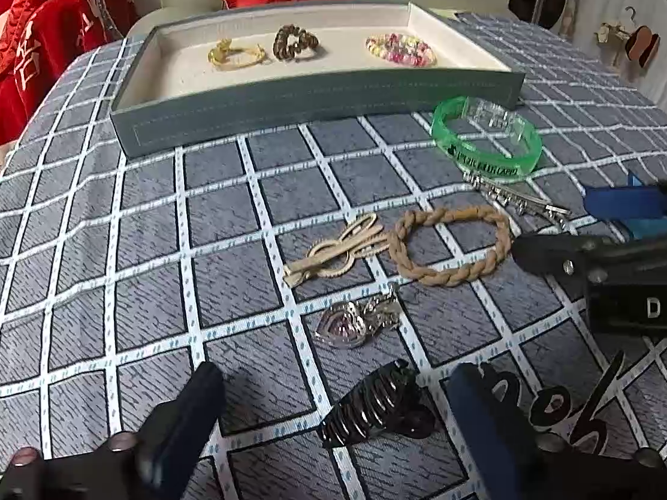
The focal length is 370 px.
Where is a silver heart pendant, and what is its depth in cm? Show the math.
Position in the image: (356, 325)
Opposite edges: (314, 333), (399, 312)
Apparent span = sqrt((399 - 314)^2 + (333 - 312)^2) = 88 px
Physical span: about 3.4 cm
Distance from the camera = focal length * physical span / apparent span = 370 * 3.4 / 88 = 14.3 cm
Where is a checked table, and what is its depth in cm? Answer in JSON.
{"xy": [93, 316], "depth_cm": 13.7}
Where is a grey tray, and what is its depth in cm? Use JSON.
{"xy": [320, 100], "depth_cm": 21.0}
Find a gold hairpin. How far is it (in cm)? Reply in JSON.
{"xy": [338, 250], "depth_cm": 15.9}
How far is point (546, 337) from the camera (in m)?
0.137
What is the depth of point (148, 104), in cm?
17.6
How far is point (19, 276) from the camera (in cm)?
14.7
